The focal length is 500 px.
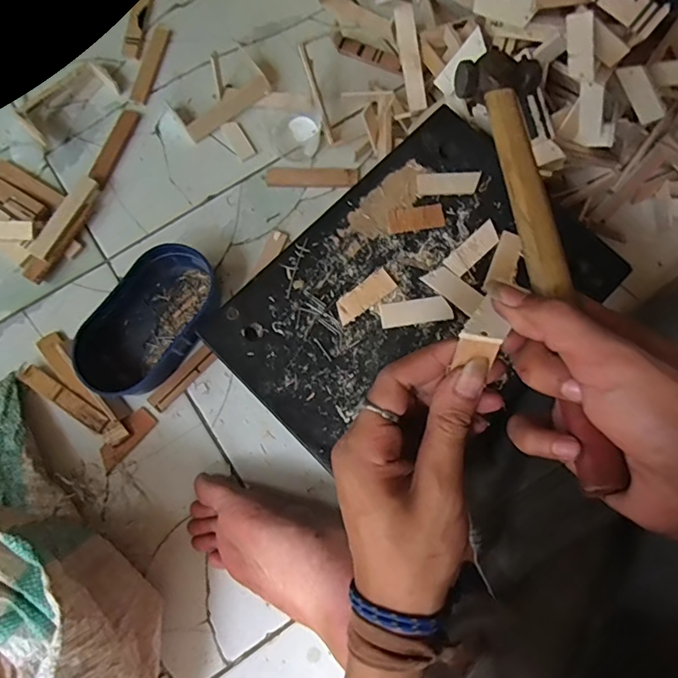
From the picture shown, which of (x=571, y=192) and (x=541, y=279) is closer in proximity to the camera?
(x=541, y=279)

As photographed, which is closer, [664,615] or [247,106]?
[664,615]

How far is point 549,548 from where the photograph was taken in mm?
401

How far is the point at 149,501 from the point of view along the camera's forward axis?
1.566 feet

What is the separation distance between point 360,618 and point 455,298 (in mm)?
229

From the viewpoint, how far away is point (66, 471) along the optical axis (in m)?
0.470

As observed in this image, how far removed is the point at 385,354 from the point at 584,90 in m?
0.265

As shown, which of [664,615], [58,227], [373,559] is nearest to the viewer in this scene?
[373,559]

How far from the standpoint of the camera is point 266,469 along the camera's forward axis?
48.5cm

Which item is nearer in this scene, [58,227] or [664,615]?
[664,615]

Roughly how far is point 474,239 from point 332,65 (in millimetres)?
308

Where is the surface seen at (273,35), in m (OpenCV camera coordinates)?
(-0.075, -0.348, 0.576)

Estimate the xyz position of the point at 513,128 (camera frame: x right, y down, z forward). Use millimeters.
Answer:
(95, -114, 272)

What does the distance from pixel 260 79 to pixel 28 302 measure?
338mm

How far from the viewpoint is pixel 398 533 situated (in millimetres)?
237

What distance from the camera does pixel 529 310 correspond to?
0.772ft

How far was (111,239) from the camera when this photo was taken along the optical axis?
20.78 inches

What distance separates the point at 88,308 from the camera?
508 mm

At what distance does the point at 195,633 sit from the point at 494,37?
0.581 metres

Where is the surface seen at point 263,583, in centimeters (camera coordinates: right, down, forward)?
(-6.5, 21.0, 43.2)

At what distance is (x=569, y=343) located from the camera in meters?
0.222

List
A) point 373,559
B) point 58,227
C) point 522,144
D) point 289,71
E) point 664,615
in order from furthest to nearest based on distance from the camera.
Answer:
point 289,71 > point 58,227 > point 664,615 > point 522,144 > point 373,559

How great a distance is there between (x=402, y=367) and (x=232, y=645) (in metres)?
0.360
